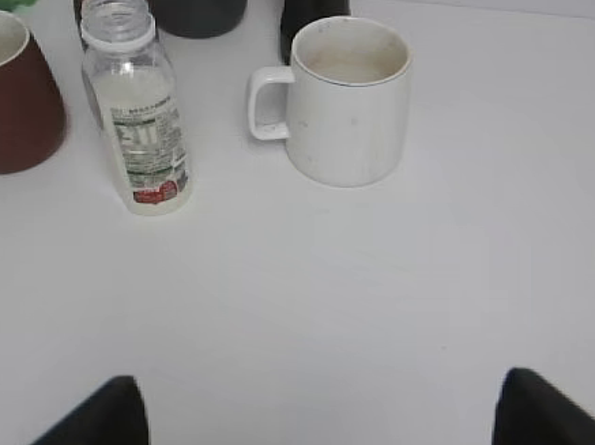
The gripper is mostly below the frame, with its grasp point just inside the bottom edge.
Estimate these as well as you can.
- Gripper needs to face the bottle at (128,70). What's the shift across and up/down?
- left 4 inches and up 1 inch
- Is the white mug positioned to the left or right of the gripper in this frame?
- right
- Given the gripper's current pointing direction, how far ahead of the fingertips is the white mug?
- ~14 inches
- How far should I advance the hand so its fingertips are level with the bottle at (128,70)?
- ~11 inches
